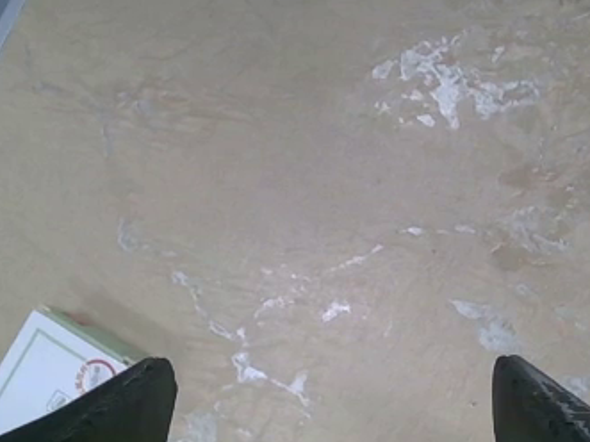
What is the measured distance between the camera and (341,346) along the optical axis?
12.32 inches

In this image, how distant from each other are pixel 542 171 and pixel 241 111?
14.6 cm

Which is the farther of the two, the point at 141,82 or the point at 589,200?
the point at 141,82

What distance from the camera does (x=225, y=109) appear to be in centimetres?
34.7

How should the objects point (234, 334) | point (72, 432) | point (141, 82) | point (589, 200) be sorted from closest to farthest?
point (72, 432) → point (589, 200) → point (234, 334) → point (141, 82)

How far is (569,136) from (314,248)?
0.13 m

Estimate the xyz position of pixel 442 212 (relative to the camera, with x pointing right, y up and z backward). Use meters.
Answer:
(0.068, 0.004, -0.314)

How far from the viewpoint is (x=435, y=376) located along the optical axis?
301mm

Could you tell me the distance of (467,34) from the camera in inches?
12.90

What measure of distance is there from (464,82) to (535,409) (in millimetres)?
240

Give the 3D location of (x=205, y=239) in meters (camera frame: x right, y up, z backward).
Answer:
(-0.042, -0.009, -0.336)

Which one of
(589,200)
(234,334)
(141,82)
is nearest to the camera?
(589,200)

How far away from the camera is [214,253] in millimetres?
334

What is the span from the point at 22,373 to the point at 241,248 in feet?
0.35

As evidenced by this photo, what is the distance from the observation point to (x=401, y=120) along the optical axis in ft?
1.07

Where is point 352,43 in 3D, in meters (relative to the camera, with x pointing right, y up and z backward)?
(0.028, 0.086, -0.339)

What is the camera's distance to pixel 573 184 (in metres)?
0.30

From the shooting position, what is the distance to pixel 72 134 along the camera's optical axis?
0.36 m

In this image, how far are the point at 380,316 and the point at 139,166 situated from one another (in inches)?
5.48

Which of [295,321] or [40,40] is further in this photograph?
[40,40]

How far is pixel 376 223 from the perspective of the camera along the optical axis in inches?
12.60

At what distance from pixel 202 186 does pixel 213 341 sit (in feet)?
0.24

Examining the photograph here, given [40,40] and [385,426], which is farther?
[40,40]
